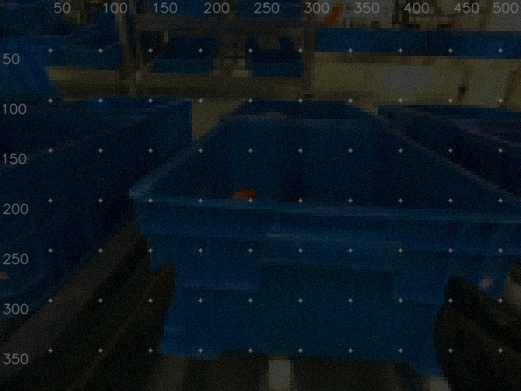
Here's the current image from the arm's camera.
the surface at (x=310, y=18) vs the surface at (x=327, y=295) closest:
the surface at (x=327, y=295)
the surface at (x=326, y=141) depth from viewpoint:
631 millimetres
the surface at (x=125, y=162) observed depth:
564 millimetres
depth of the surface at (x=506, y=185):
514 millimetres
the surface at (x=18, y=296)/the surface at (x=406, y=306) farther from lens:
the surface at (x=18, y=296)
